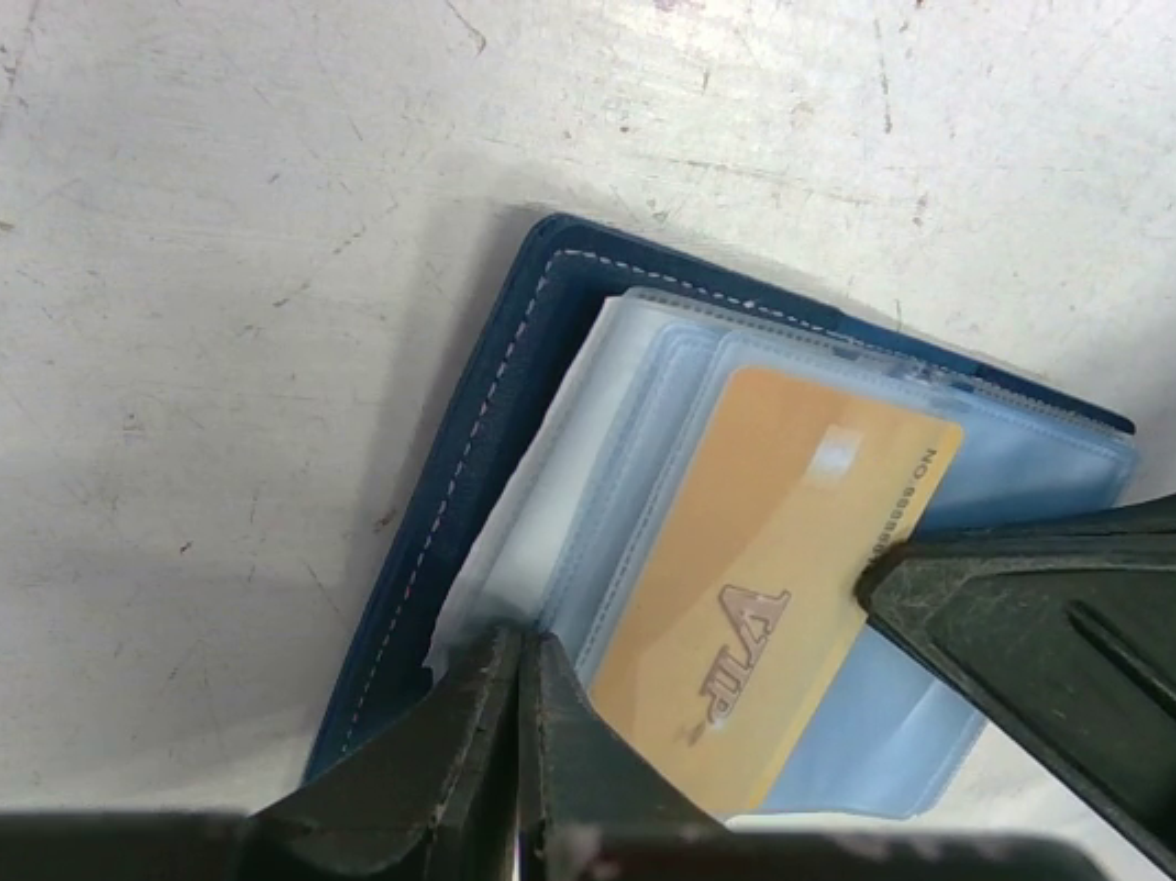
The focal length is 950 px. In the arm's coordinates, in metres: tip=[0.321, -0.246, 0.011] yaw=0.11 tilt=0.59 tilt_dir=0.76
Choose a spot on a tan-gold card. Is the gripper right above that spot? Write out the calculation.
Tan-gold card: at (818, 462)
Where the gripper would land: (502, 627)
Offset right in the picture ~ 0.049 m
Offset up in the picture ~ 0.025 m
Picture right, in the arm's axes = (cos(yaw), sin(yaw)) = (cos(0.11), sin(0.11)) = (0.994, 0.110)
Picture up, in the arm's axes = (-sin(yaw), cos(yaw)) = (-0.110, 0.994)
Move = offset right * picture right + offset up * picture up = 0.049 * (0.994, 0.110) + 0.025 * (-0.110, 0.994) = (0.046, 0.030) m
Target = tip + move = (0.321, -0.246) + (0.046, 0.030) = (0.367, -0.216) m
Length of the move = sqrt(0.046**2 + 0.030**2) = 0.055 m
Lined up (within 0.02 m)? 0.055 >= 0.02, so no
